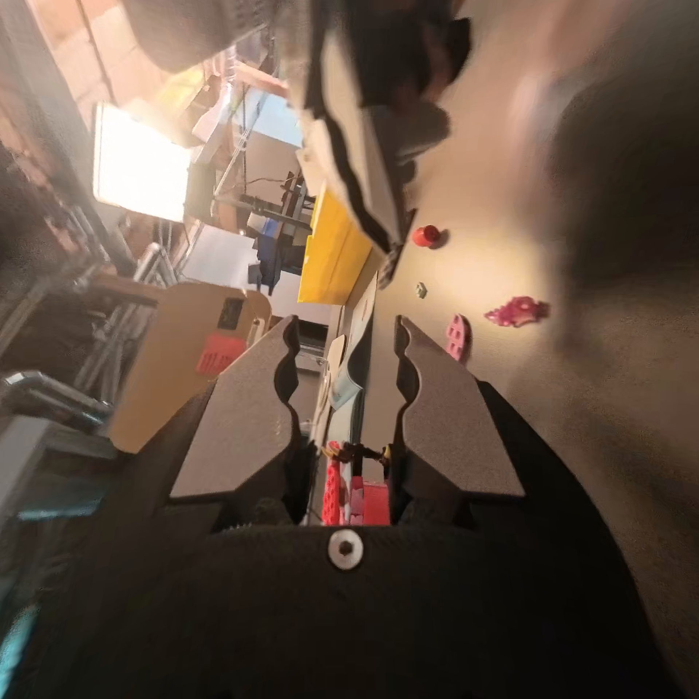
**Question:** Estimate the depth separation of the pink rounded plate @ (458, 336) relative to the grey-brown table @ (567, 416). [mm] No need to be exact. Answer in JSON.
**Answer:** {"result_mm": 72}

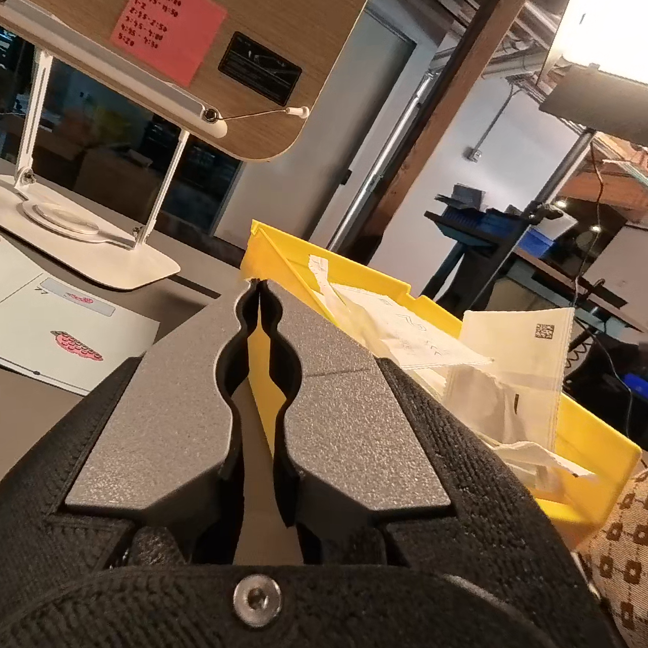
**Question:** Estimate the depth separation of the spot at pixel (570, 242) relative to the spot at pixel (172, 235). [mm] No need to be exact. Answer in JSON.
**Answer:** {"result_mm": 518}

